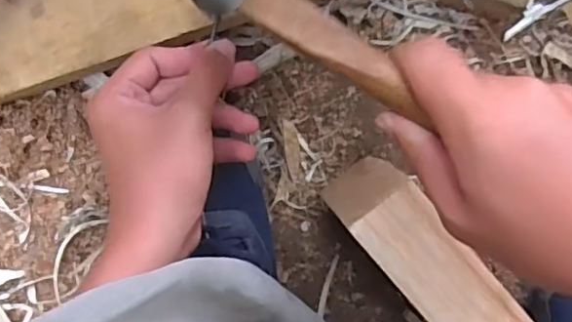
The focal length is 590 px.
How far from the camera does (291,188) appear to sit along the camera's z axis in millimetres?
483

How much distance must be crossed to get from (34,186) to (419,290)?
279 mm

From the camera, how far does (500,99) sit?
25.7 cm

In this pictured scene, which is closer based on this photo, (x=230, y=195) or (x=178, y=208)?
(x=178, y=208)

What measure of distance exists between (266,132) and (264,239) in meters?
0.09

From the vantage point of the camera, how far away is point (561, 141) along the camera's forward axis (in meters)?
0.25

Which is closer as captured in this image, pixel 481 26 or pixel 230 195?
pixel 230 195

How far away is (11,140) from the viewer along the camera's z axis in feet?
1.30

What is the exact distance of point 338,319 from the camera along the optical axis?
51.2 cm

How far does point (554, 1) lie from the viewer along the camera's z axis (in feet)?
1.55

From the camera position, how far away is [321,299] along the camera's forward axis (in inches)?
19.78

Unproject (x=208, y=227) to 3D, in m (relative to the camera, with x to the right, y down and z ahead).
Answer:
(-0.055, 0.046, 0.410)

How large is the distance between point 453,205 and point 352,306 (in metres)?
0.26

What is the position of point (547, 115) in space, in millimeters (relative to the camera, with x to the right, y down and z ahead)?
(101, -19, 254)

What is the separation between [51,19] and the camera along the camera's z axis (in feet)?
1.15

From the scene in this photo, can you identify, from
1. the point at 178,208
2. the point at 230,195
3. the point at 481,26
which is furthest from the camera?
the point at 481,26

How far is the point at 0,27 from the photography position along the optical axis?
0.35 meters

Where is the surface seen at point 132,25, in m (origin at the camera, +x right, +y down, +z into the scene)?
(-0.096, -0.084, 0.356)

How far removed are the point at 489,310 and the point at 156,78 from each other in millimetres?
254

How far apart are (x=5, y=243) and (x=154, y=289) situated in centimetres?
30.3

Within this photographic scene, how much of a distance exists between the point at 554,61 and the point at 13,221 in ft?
1.42

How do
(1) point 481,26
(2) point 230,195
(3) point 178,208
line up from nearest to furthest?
1. (3) point 178,208
2. (2) point 230,195
3. (1) point 481,26

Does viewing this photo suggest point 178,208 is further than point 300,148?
No
